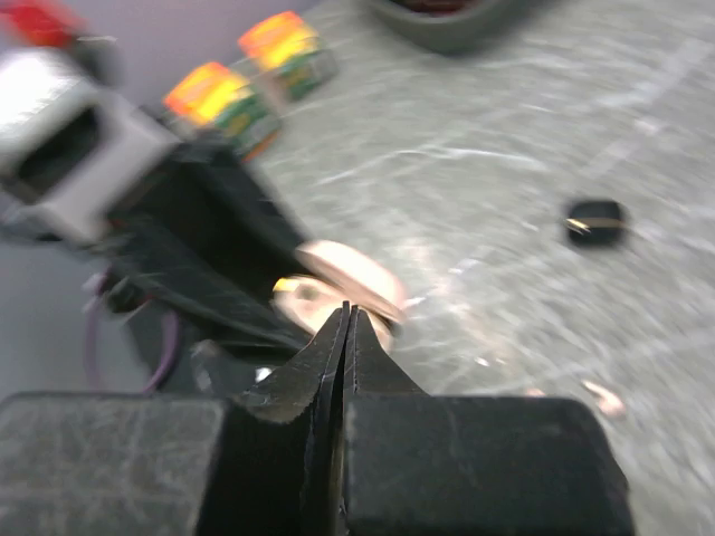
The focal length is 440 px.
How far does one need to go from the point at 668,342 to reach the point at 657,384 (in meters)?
0.037

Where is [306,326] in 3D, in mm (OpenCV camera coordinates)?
(-26, 27, 195)

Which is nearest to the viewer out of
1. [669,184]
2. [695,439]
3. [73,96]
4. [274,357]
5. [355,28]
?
[73,96]

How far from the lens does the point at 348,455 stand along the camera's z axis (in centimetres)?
3.2

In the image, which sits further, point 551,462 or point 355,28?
point 355,28

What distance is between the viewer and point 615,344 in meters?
0.364

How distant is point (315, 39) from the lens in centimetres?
57.4

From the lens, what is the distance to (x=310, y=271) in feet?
0.671

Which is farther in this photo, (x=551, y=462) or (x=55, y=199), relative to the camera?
(x=55, y=199)

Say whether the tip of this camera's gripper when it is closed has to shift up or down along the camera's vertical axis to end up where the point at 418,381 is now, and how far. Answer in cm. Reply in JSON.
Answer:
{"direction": "down", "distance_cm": 8.6}

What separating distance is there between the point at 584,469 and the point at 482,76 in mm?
569

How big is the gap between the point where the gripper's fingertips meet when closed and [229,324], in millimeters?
71

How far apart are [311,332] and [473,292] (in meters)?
0.256

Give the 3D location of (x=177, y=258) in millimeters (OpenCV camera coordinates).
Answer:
(-79, -3, 183)

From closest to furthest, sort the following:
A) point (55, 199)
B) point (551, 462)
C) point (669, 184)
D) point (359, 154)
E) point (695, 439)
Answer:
1. point (551, 462)
2. point (55, 199)
3. point (695, 439)
4. point (669, 184)
5. point (359, 154)

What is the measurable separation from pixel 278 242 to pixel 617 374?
30.5 cm

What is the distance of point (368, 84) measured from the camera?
58.0 cm

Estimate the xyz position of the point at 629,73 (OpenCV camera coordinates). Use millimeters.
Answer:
(287, -210, 473)

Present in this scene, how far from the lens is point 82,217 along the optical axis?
7.04 inches

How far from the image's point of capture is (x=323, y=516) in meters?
0.076

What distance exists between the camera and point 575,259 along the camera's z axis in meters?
0.404

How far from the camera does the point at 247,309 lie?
0.194 meters

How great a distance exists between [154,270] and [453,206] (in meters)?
0.344

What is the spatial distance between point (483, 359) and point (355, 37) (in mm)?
489

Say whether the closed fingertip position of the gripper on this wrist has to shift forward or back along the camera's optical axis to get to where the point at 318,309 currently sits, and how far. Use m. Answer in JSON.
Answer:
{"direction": "forward", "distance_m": 0.049}

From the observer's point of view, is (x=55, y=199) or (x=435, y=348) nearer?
(x=55, y=199)

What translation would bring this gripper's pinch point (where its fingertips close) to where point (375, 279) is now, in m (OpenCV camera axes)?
(0.010, -0.012, 0.038)
